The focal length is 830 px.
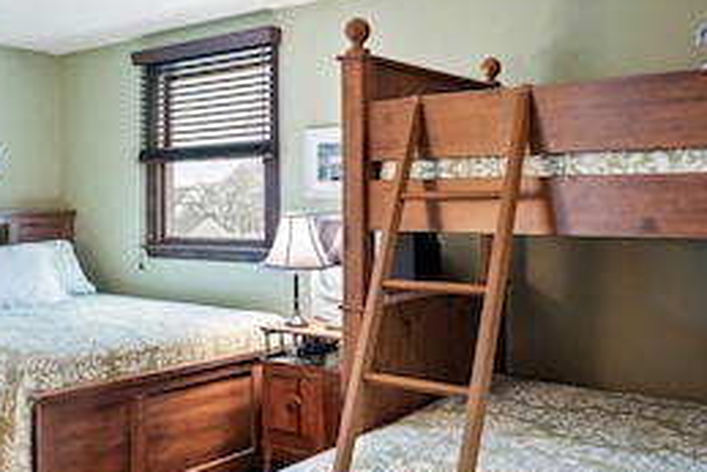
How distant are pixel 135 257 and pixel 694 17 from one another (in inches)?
130

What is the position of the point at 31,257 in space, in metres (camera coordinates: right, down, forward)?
(-1.81, 0.12, 4.45)

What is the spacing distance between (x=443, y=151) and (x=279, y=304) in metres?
2.15

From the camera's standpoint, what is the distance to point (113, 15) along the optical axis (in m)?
4.33

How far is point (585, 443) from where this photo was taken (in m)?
2.41

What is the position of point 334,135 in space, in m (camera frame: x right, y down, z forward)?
(-0.11, -0.50, 4.10)

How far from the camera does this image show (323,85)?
4.16m

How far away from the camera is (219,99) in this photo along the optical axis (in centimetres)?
460

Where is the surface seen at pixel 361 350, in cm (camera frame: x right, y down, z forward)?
(1, 31, 226)

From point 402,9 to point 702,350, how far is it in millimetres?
1960

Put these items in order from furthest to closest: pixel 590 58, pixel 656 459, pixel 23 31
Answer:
pixel 23 31
pixel 590 58
pixel 656 459

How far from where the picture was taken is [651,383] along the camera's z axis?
10.8 ft

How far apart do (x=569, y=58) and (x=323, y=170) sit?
128 cm

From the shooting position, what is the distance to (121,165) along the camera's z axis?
504 cm

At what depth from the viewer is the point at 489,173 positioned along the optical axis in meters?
2.30

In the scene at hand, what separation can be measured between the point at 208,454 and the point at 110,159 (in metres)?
2.27

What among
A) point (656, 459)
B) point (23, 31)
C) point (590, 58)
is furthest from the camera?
point (23, 31)

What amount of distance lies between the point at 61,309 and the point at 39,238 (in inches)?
44.0

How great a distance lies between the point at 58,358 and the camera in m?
3.05

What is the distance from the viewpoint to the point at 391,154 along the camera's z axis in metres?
2.43

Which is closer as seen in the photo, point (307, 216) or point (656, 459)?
point (656, 459)
